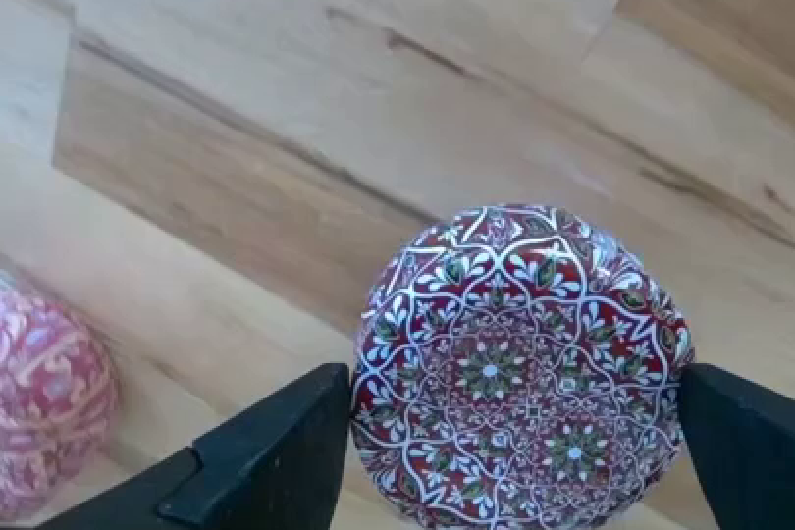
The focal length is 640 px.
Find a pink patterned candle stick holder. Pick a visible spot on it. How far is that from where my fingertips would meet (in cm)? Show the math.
Where the fingertips would meet: pixel (530, 388), depth ≈ 10.9 cm
Pink patterned candle stick holder: pixel (519, 375), depth ≈ 10.4 cm
Forward = object depth - fingertip depth = 10.4 - 10.9 = -0.5 cm
Right of the fingertips ≈ -0.2 cm
Down from the fingertips ≈ -0.3 cm
Straight-line distance = √(forward² + right² + down²) = √((-0.5)² + (-0.2)² + (-0.3)²) = 0.6 cm
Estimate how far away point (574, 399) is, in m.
0.11
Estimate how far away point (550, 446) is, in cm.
10.9
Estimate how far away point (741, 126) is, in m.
0.12
